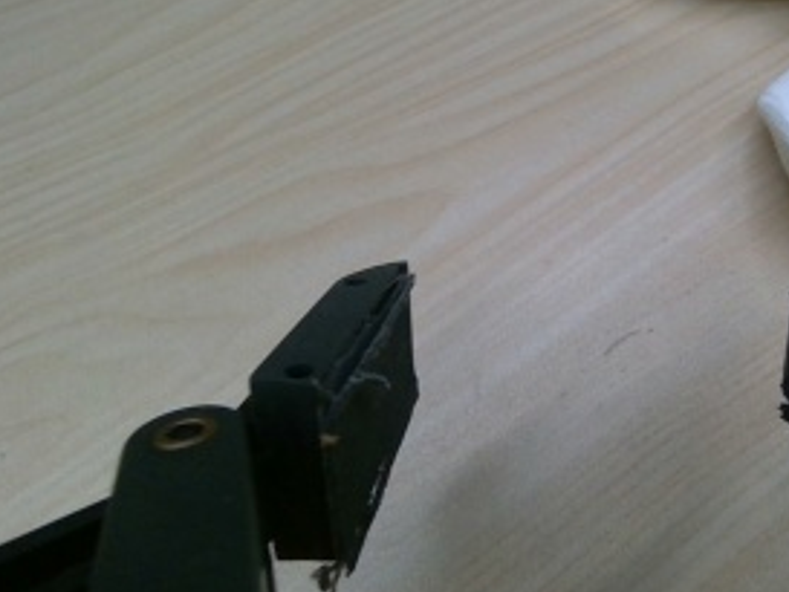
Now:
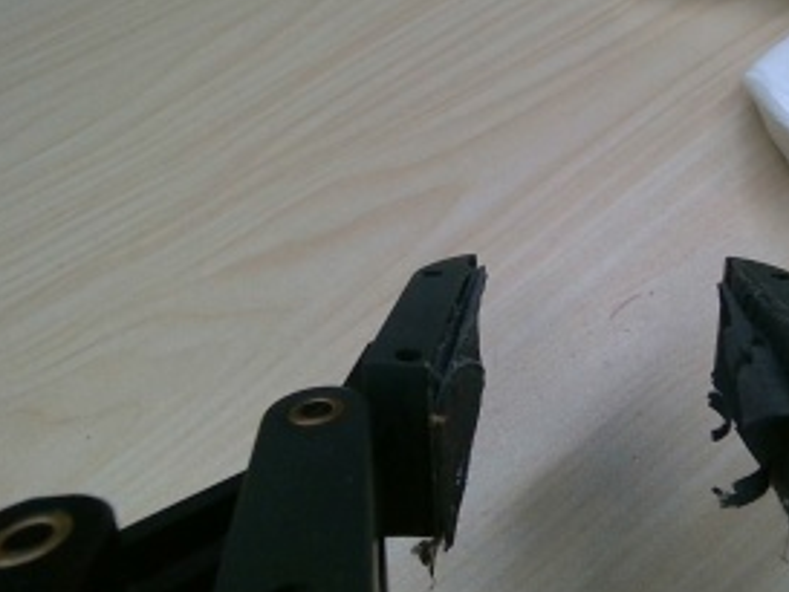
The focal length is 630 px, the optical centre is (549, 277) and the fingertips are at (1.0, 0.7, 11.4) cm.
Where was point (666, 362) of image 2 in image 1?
[665, 408]
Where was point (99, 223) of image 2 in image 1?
[33, 201]
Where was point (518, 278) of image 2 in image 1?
[507, 301]
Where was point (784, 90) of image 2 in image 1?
out of view
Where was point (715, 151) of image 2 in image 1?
[722, 178]
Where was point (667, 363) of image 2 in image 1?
[667, 409]
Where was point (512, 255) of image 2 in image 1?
[502, 275]
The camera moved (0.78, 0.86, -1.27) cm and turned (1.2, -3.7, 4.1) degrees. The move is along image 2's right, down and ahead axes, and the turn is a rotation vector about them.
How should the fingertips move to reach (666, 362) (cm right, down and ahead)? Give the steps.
Same point in image 1: (665, 408)
Lens distortion: small
Corrected for the turn = (665, 408) rotated by (-1.2, 3.7, -4.1) degrees = (718, 414)
Disparity in x = 718 - 666 = 52 px
Pixels from centre = 718 - 549 = 169 px
Depth = (focal length * move right - pixels from centre * move ahead) / disparity = (630 * 0.78 - 169 * (-1.27)) / 52 = (491.4 - (-214.63)) / 52 = 706.03 / 52 = 13.6 cm
Right of the camera = (x - centre x) * depth / focal length = (666 - 549) * 13.6 / 630 = 2.5 cm
Down from the camera = (y - centre y) * depth / focal length = (362 - 277) * 13.6 / 630 = 1.8 cm
Offset = (right, down, depth) - fingertips = (2.5, 1.8, 13.6) - (1.0, 0.7, 11.4) = (1.5, 1.1, 2.2) cm
Would the fingertips close on that exact spot? no
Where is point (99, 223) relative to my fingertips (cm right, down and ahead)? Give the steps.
Same point in image 1: (33, 201)
Lens distortion: small
Corrected for the turn = (33, 201) rotated by (-1.2, 3.7, -4.1) degrees = (95, 251)
Disparity in y = 251 - 223 = 28 px
Pixels from centre = 251 - 277 = -26 px
Depth = (focal length * move down - pixels from centre * move ahead) / disparity = (630 * 0.86 - (-26) * (-1.27)) / 28 = (541.8 - 33.02) / 28 = 508.78 / 28 = 18.2 cm
Right of the camera ≈ -13.2 cm
Down from the camera ≈ -1.6 cm
Offset = (right, down, depth) - fingertips = (-13.2, -1.6, 18.2) - (1.0, 0.7, 11.4) = (-14.2, -2.3, 6.8) cm
Would the fingertips close on that exact spot? no
